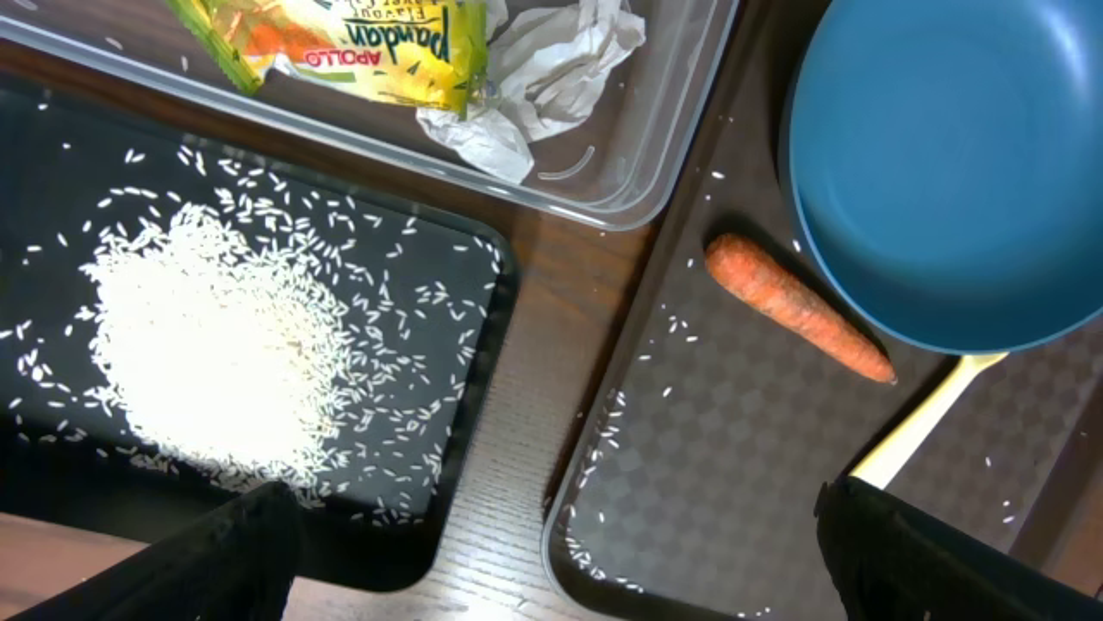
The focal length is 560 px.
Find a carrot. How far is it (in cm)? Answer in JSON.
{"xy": [745, 269], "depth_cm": 27.2}
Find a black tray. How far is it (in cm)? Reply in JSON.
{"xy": [74, 483], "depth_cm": 27.8}
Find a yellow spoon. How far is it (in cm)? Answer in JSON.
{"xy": [879, 468], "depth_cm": 31.6}
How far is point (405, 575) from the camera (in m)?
0.296
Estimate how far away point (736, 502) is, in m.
0.322
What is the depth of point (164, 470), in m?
0.289
